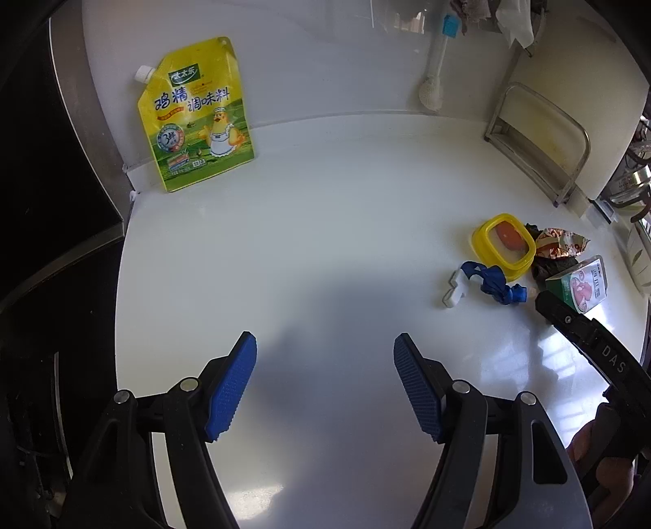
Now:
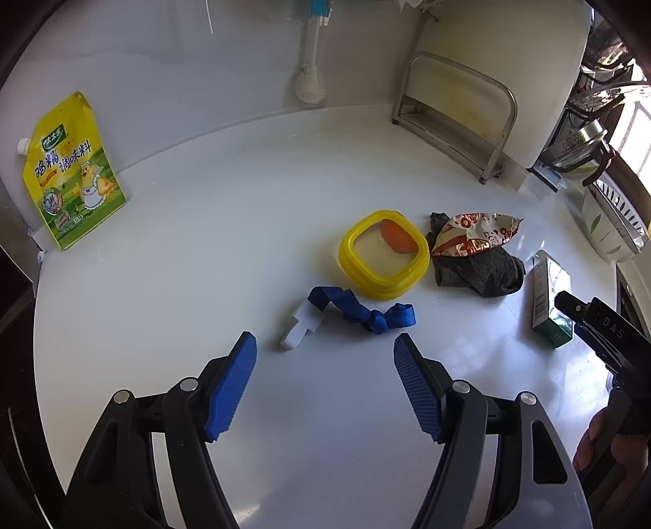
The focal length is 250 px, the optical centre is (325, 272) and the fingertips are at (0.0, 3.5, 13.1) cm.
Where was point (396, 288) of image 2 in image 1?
[516, 272]
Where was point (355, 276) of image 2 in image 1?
[487, 259]
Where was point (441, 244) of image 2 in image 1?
[539, 247]
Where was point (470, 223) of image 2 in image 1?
[556, 235]
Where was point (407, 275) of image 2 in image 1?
[523, 264]
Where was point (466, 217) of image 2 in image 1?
[554, 230]
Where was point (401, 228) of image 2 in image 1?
[515, 230]
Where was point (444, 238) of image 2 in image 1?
[541, 243]
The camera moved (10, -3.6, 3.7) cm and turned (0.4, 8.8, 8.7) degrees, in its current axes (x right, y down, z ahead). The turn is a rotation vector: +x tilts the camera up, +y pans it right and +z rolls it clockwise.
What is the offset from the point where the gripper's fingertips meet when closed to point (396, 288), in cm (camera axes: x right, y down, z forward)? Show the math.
In image 1: (516, 272)
Lens distortion: too large to triangulate
Depth by eye ≈ 18.3 cm
Right of the camera = (x − centre x) × depth / focal length = (396 − 325) × 18.3 / 250 = 5.2 cm
Down from the camera = (y − centre y) × depth / focal length = (288 − 272) × 18.3 / 250 = 1.2 cm
From the fingertips = (right, down, depth) − fingertips = (5.2, 1.2, 18.3) − (0.0, 3.5, 13.1) = (5.2, -2.3, 5.2) cm
Between the fingers? no
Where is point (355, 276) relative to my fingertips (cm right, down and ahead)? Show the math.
In image 1: (487, 259)
Lens distortion: too large to triangulate
Depth by eye ≈ 19.4 cm
Right of the camera = (x − centre x) × depth / focal length = (355 − 325) × 19.4 / 250 = 2.3 cm
Down from the camera = (y − centre y) × depth / focal length = (276 − 272) × 19.4 / 250 = 0.3 cm
From the fingertips = (right, down, depth) − fingertips = (2.3, 0.3, 19.4) − (0.0, 3.5, 13.1) = (2.3, -3.2, 6.3) cm
Between the fingers? no
